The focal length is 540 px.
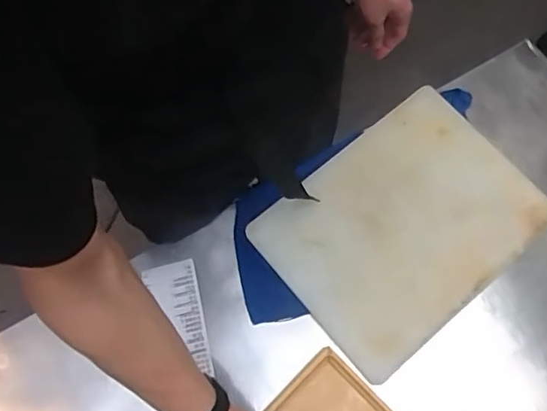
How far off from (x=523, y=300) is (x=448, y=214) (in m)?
0.171

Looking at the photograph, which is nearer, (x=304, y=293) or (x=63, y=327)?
(x=63, y=327)

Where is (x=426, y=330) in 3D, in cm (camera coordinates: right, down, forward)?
(21.9, 17.9, 77.2)

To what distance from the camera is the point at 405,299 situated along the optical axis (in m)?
0.790

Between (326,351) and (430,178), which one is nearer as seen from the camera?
(326,351)

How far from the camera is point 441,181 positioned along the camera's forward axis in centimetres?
84.3

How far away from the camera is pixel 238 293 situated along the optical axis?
2.620 ft

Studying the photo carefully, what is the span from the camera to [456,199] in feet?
2.740

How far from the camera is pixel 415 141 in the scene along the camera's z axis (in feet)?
2.814

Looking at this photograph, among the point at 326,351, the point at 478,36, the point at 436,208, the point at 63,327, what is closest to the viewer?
the point at 63,327

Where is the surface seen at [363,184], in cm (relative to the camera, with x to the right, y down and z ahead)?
(13.9, -3.2, 84.0)

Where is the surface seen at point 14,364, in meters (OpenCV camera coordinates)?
(-0.361, 0.222, 0.764)

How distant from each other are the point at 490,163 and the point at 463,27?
1.252m

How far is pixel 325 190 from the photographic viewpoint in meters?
0.828

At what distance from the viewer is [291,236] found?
0.801m

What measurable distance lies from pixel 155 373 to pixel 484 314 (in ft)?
1.794

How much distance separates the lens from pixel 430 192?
841 millimetres

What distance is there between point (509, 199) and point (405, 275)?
0.200 metres

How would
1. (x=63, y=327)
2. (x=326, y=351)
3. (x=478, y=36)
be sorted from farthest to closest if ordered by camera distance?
(x=478, y=36)
(x=326, y=351)
(x=63, y=327)

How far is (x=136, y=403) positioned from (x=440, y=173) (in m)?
0.558

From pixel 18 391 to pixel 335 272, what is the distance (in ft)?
1.533

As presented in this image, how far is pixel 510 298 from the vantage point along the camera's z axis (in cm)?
82.1

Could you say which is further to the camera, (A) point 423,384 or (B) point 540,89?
(B) point 540,89
